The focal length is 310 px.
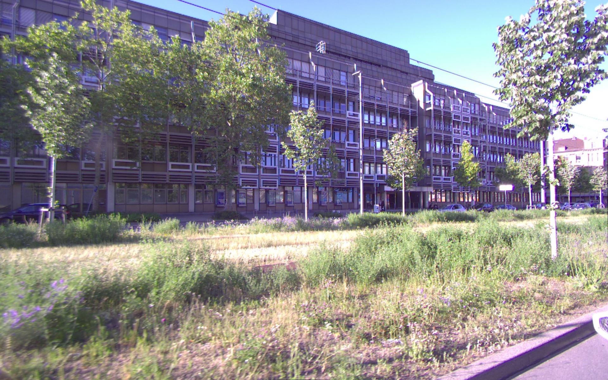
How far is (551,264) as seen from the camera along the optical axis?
5728mm

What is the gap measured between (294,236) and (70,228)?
6906 mm

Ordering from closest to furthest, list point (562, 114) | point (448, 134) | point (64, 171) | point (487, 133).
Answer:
point (562, 114), point (64, 171), point (448, 134), point (487, 133)

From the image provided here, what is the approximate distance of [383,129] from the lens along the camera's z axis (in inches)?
1985

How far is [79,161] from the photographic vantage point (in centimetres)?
3058

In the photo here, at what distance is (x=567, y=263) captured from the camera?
5.80 metres

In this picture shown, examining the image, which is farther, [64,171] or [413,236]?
[64,171]

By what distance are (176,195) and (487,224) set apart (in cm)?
3159

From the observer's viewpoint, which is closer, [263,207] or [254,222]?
[254,222]

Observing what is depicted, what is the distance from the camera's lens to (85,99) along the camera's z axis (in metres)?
11.8

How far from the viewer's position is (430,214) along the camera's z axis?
19.2 m

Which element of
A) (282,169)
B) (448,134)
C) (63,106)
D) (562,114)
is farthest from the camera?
(448,134)

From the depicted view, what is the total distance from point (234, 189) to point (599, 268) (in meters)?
34.0

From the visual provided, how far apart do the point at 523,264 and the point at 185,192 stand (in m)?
33.1

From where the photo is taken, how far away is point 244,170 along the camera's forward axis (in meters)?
36.0

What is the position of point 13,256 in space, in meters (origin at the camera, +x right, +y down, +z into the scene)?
(-6.09, 1.27, 6.48)

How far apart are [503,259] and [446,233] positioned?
5.46ft

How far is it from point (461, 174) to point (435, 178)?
7.04 m

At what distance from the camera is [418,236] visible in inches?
272

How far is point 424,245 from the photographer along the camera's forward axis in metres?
6.50

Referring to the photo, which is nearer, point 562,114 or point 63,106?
point 562,114

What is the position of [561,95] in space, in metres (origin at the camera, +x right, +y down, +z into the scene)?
(4.92, -1.79, 6.01)

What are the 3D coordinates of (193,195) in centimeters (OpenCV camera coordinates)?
(-1240, 38, 3439)
